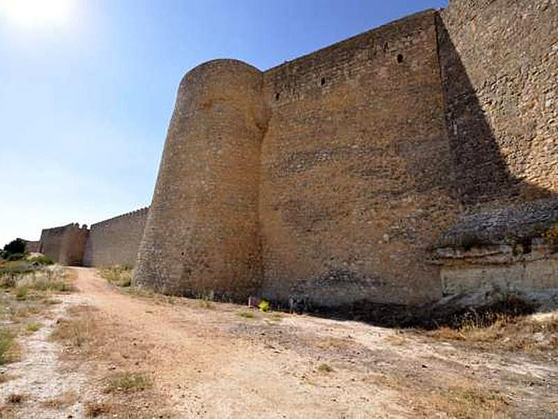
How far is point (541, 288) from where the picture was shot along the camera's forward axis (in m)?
6.08

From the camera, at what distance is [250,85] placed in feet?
41.2

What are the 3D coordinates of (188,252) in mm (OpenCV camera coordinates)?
(-2501, 1188, 10656)

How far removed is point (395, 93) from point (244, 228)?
5498mm

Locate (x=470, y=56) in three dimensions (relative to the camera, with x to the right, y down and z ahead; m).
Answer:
(4.30, -3.44, 8.65)

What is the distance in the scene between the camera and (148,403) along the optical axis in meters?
2.95

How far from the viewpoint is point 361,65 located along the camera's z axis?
415 inches

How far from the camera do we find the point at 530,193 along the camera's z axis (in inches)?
271

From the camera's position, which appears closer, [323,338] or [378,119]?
[323,338]

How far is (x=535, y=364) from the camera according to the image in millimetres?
4453

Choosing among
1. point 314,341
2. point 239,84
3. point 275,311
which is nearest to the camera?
point 314,341

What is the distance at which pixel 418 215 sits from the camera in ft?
28.6

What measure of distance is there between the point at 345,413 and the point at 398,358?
2.08m

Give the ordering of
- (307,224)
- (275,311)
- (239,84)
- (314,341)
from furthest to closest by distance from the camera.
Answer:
1. (239,84)
2. (307,224)
3. (275,311)
4. (314,341)

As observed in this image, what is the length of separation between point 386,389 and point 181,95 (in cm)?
1186

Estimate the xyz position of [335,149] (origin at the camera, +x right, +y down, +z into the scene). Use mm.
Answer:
(1528, -1642, 10477)

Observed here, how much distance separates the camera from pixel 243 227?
11.3 meters

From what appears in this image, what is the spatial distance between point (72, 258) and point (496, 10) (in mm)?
29867

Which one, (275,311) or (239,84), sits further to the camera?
(239,84)

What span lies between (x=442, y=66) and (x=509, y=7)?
174 centimetres

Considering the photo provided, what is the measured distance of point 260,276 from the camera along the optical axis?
11.1 m

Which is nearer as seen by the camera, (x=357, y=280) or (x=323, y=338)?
(x=323, y=338)

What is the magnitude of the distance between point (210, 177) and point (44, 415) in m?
8.90
